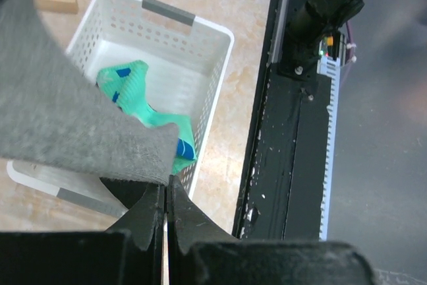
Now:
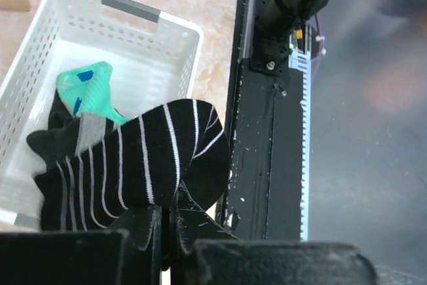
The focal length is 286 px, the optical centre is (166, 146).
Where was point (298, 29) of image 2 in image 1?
[329, 36]
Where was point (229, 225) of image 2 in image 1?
[249, 219]
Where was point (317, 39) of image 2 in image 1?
[348, 46]
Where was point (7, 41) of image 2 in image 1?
[56, 39]
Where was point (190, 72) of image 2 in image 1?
[219, 74]
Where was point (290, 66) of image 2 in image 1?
[319, 72]
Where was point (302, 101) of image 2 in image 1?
[328, 106]
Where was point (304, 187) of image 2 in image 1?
[325, 189]
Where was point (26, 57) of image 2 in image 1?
[73, 53]
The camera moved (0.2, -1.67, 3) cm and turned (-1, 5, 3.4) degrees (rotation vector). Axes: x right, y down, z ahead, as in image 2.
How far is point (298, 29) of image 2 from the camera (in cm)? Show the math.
Same point in image 1: (329, 36)
Lens distortion: small
Corrected for the turn = (329, 36) rotated by (1, -5, -3.4) degrees = (292, 27)
Parallax in x = 292 - 298 = -6 px, too small to triangulate
Depth: about 53.1 cm
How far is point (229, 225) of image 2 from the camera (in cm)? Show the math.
Same point in image 1: (249, 219)
Lens distortion: small
Corrected for the turn = (249, 219) rotated by (1, -5, -3.4) degrees = (226, 208)
Parallax in y = 208 - 225 = -17 px
Pixels from centre = 208 - 146 = 62 px
Depth = (focal length * move down - pixels from centre * move ahead) / parallax = (286 * (-1.67) - 62 * 3) / (-17) = (-477.62 - 186) / (-17) = -663.62 / (-17) = 39.0 cm
